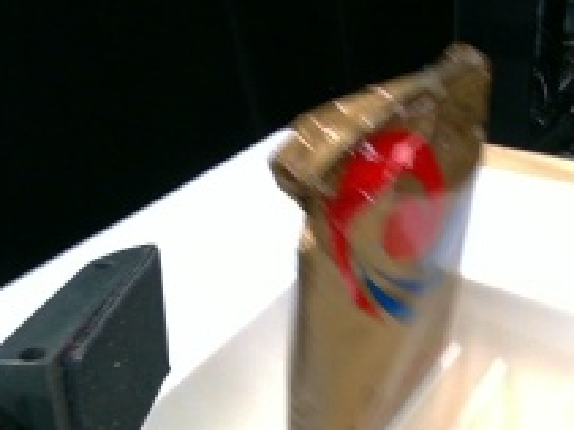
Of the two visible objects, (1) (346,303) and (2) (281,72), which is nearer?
(1) (346,303)

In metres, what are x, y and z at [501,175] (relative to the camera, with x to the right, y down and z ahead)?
(0.174, -0.032, 0.470)

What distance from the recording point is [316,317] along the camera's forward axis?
151 mm

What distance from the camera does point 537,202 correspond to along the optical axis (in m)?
0.428

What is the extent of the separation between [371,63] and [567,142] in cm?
70.6

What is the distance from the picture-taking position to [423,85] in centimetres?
15.8

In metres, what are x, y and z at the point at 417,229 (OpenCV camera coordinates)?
(0.036, 0.004, 0.162)

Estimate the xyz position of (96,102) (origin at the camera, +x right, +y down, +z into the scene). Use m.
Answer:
(-0.360, -0.213, 1.170)

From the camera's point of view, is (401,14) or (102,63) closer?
(102,63)

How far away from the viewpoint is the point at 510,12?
54.64 inches

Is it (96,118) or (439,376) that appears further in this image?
(96,118)

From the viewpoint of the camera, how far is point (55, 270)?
0.476 metres

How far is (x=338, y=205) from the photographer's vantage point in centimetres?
14.2

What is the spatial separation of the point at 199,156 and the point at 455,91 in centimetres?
121.5

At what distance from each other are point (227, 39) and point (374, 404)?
1242 mm

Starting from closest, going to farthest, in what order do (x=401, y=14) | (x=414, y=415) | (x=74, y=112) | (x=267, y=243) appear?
(x=414, y=415) → (x=267, y=243) → (x=74, y=112) → (x=401, y=14)

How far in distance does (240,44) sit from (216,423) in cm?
122.7

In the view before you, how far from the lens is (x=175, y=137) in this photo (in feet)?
4.271

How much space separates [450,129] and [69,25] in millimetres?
1080

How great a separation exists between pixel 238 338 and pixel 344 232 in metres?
0.100

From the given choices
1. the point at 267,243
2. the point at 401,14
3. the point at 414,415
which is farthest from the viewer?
the point at 401,14

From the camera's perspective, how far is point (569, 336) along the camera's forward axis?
0.671 ft

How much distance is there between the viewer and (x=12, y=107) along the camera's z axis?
1.071m
